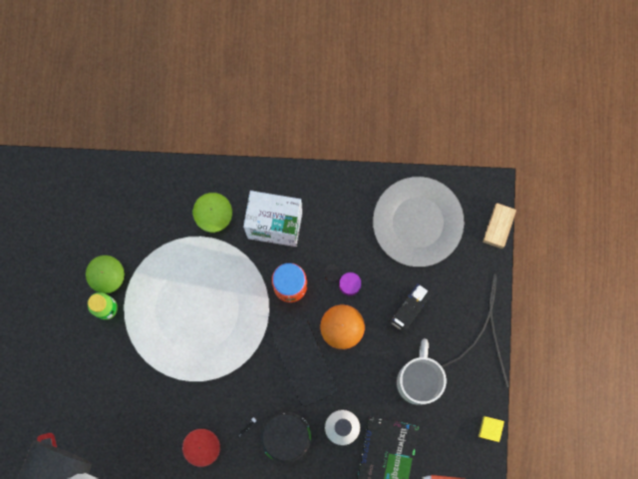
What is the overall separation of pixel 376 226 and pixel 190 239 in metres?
0.346

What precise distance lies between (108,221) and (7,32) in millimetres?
940

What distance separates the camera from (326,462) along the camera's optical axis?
2.652 meters

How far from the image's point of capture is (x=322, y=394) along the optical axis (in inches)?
104.71

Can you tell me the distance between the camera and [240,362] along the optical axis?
8.730 feet

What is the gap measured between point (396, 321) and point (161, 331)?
17.23 inches

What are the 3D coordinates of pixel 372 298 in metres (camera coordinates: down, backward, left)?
(0.110, -2.691, -0.099)

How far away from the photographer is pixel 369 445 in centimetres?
261.6

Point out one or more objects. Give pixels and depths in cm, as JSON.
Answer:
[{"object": "plate", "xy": [418, 222], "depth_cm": 270.5}]

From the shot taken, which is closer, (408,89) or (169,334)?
(169,334)

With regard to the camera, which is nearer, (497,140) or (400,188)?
(400,188)

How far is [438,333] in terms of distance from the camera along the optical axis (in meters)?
2.682

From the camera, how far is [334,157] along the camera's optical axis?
134.36 inches

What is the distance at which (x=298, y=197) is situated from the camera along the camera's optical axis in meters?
2.716

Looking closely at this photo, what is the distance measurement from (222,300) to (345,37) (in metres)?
0.998

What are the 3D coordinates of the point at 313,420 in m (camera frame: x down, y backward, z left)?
(0.333, -2.662, 0.010)

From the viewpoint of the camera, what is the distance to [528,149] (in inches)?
134.45

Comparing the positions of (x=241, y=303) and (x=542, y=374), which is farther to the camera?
(x=542, y=374)
